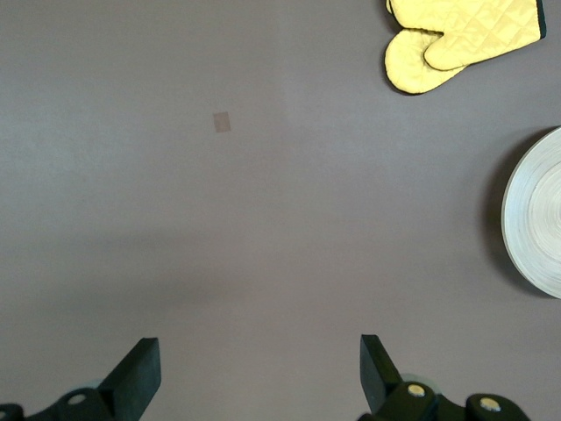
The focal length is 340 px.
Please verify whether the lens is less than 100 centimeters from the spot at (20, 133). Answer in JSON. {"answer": true}
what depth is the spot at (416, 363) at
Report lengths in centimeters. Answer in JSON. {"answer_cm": 59.8}
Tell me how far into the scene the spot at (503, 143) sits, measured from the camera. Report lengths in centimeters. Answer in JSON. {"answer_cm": 55.7}
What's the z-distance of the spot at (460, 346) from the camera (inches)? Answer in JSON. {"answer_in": 23.5}
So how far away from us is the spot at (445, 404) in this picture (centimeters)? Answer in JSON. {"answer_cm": 10.4}
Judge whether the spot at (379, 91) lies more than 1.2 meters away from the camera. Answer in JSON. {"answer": false}
